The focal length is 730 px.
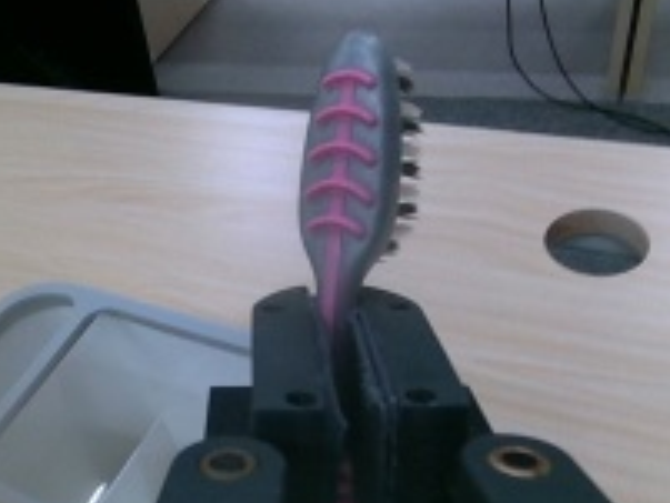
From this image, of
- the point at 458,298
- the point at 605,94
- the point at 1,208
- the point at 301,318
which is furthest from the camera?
the point at 605,94

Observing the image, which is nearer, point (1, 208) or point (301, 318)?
point (301, 318)

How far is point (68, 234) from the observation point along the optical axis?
0.461 metres

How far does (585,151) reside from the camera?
445mm

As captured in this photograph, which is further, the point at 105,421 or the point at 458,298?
the point at 458,298

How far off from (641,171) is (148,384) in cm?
30.1

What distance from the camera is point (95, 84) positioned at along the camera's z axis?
1.588m

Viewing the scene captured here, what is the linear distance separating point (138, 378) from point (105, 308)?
4.4 cm

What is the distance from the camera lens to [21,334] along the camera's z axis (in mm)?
253

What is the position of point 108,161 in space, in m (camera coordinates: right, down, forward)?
(-0.164, -0.065, 0.516)

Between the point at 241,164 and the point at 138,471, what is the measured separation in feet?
0.828

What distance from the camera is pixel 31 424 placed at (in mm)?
231

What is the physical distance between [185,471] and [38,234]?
439mm

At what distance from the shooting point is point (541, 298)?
0.368 meters

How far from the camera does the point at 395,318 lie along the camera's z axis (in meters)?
0.099

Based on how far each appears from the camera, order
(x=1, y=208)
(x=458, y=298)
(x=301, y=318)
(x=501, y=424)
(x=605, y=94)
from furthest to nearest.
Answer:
(x=605, y=94) > (x=1, y=208) > (x=458, y=298) > (x=501, y=424) > (x=301, y=318)

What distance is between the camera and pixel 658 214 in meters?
0.399

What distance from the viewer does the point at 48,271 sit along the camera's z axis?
0.437 meters

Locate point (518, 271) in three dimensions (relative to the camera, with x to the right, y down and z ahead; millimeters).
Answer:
(93, 11, 384)

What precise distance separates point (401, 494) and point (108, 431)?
0.240 m

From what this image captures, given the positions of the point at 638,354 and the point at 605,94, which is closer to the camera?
the point at 638,354

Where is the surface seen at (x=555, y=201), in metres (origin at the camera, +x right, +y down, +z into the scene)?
(0.121, -0.027, 0.419)

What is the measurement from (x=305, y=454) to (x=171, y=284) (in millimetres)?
348
